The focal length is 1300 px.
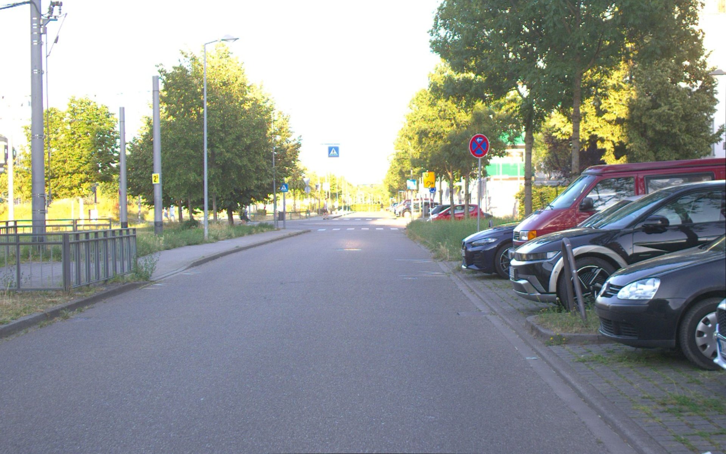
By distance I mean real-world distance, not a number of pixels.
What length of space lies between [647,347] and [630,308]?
0.36m

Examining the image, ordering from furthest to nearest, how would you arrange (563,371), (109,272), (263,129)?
(263,129) → (109,272) → (563,371)

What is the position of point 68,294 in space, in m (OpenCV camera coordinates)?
(-4.41, 1.09, 19.58)

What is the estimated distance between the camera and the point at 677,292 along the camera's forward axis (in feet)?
35.6

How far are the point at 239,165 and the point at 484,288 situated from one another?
40994 millimetres

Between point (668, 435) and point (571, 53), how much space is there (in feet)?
63.5

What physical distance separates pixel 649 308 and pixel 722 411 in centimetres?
204

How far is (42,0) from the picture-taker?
31.8 m

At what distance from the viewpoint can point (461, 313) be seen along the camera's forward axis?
17.3 metres

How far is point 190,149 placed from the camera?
6115 cm

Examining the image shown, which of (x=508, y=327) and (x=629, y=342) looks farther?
(x=508, y=327)

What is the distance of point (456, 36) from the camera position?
3442 centimetres

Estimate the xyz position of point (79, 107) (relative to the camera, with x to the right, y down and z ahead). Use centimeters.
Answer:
(-1732, -706, 7998)

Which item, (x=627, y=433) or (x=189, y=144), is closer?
(x=627, y=433)

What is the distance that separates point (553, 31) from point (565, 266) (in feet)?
40.6

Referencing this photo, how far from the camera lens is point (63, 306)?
18113 mm

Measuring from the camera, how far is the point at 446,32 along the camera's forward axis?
3560cm

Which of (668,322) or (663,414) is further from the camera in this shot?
(668,322)

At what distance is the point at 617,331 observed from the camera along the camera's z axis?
1173cm

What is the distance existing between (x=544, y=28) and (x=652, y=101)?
102 feet

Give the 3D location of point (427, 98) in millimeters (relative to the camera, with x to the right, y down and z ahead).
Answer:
(3103, -5712, 60362)

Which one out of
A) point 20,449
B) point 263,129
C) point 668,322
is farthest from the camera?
point 263,129

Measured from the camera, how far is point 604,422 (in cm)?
897
